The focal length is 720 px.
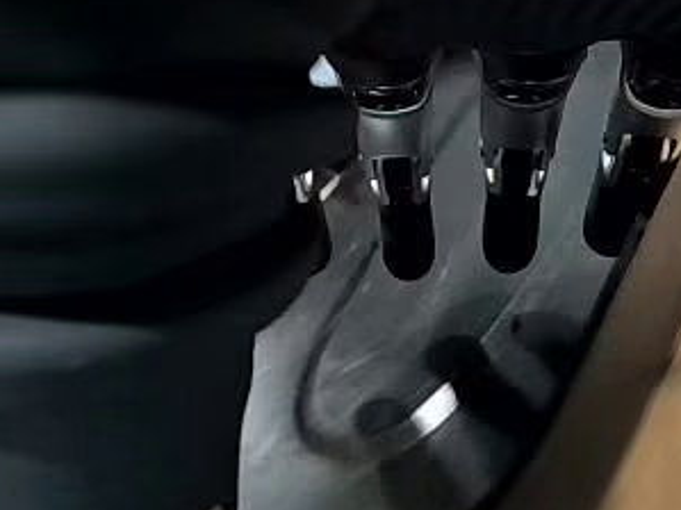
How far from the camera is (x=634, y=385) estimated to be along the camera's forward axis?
0.507 ft

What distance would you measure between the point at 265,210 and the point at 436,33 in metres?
0.042

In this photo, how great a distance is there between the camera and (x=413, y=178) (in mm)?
157

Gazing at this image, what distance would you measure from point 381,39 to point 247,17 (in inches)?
1.83

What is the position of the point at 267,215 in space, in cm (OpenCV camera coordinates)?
(-0.6, -0.3, 6.2)

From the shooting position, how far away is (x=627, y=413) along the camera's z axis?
15.3 cm

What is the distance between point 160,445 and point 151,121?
0.092 feet

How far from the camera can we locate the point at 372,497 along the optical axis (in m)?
0.157

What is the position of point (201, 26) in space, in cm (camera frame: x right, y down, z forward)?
(-0.8, -1.4, 5.2)

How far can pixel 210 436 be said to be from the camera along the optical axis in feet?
0.220

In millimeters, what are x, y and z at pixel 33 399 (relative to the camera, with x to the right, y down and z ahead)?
(-23, 11, 58)

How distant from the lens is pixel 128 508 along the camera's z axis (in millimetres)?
66

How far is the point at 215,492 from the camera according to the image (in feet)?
0.235

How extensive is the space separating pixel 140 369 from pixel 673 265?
5.56 inches

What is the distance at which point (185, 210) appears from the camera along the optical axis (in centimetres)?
5.5

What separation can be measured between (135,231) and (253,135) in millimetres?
11

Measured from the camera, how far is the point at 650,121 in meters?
0.128
